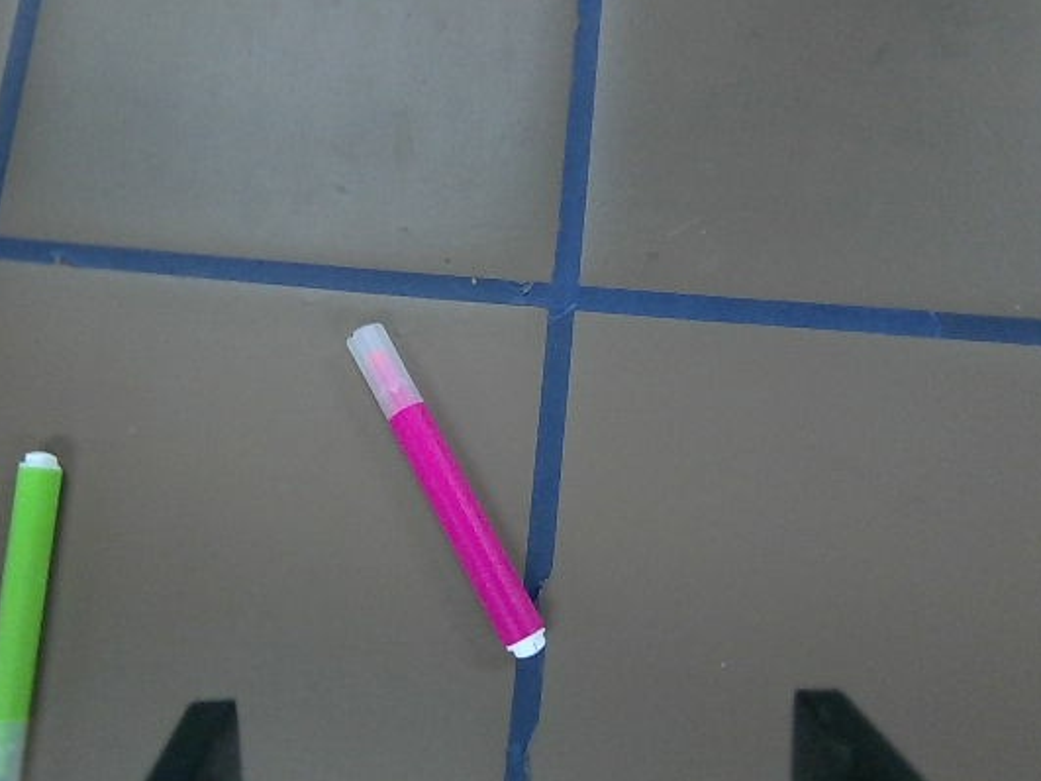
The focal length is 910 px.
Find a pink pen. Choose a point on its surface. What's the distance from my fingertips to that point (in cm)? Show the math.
Where the fingertips would meet: pixel (510, 719), depth ≈ 16.0 cm
Pink pen: pixel (481, 552), depth ≈ 32.2 cm
Forward = object depth - fingertip depth = 32.2 - 16.0 = 16.2 cm
Right of the fingertips ≈ 0.2 cm
Down from the fingertips ≈ -0.1 cm
Distance = sqrt(forward^2 + right^2 + down^2) = sqrt(16.2^2 + 0.2^2 + (-0.1)^2) = 16.2 cm
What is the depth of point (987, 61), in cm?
35.3
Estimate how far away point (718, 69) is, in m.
0.36
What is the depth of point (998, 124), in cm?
34.8
